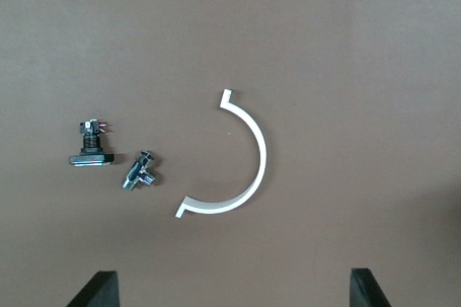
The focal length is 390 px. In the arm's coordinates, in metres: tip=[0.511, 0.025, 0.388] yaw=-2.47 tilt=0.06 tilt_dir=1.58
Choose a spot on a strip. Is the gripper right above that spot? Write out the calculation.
Strip: at (262, 154)
Spot straight below the gripper: (265, 134)
Error right in the picture ≈ -0.003 m
Error up in the picture ≈ -0.027 m
Picture right, in the arm's axes = (cos(yaw), sin(yaw)) = (cos(-2.47), sin(-2.47)) = (-0.783, -0.622)
Picture up, in the arm's axes = (-sin(yaw), cos(yaw)) = (0.622, -0.783)
Move = error right · picture right + error up · picture up = -0.003 · (-0.783, -0.622) + (-0.027) · (0.622, -0.783) = (-0.014, 0.023) m
Target = tip + move = (0.511, 0.025) + (-0.014, 0.023) = (0.497, 0.048) m
Distance to move = √((-0.014)² + 0.023²) = 0.027 m
Lined up (within 0.02 m)? 0.027 ≥ 0.02, so no
